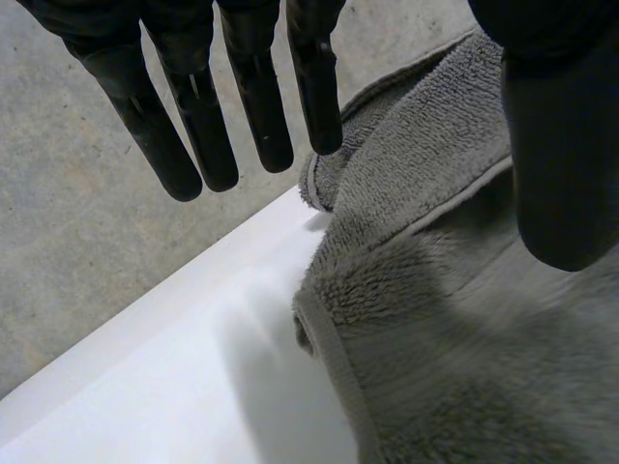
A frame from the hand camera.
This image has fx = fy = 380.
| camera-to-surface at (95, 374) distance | 0.333 m |
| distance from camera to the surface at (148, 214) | 0.459 m |
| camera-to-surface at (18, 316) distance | 0.427 m |
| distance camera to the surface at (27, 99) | 0.397 m |
